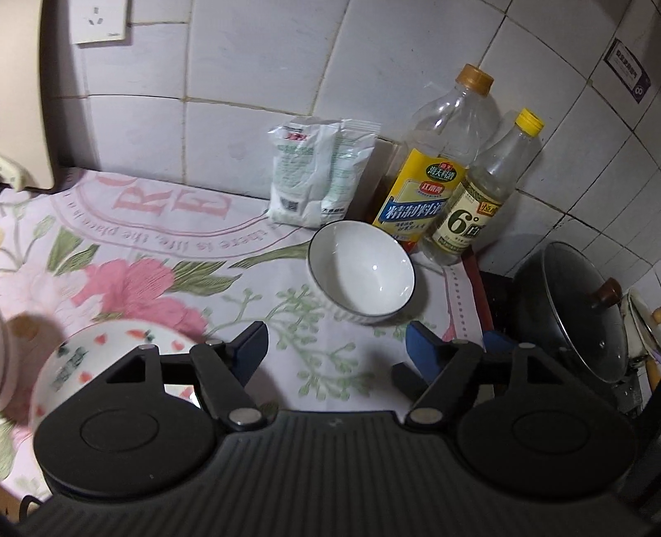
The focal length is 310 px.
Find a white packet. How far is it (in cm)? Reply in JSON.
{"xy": [304, 142], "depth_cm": 31.5}
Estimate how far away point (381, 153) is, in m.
0.356
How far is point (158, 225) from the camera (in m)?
0.334
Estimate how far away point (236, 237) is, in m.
0.360
